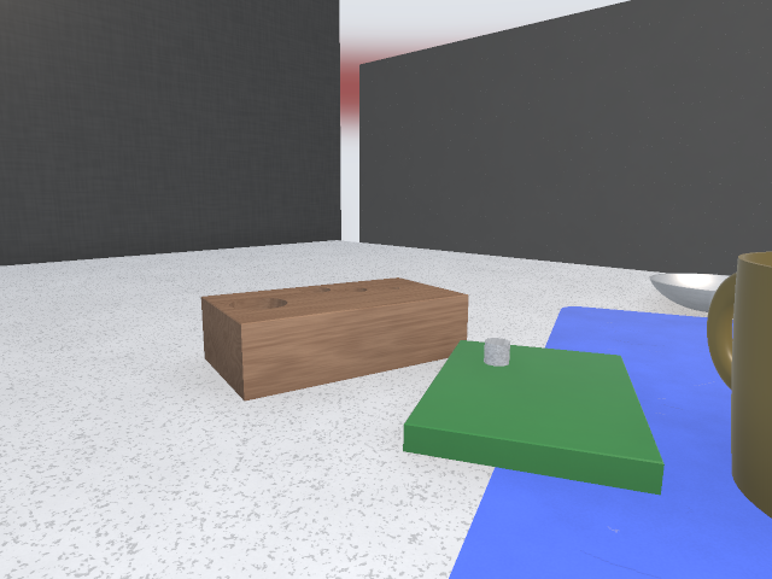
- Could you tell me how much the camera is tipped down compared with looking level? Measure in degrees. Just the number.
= 11
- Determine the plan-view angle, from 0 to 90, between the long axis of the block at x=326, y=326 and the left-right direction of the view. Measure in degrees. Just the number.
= 33
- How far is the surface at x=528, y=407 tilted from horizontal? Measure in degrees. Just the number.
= 0
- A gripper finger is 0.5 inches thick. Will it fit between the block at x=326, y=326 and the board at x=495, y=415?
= No
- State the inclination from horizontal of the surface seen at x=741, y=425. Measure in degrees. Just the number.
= 84
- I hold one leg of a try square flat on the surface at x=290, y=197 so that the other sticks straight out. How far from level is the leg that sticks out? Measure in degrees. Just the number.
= 0
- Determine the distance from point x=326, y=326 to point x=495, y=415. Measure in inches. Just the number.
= 4.1
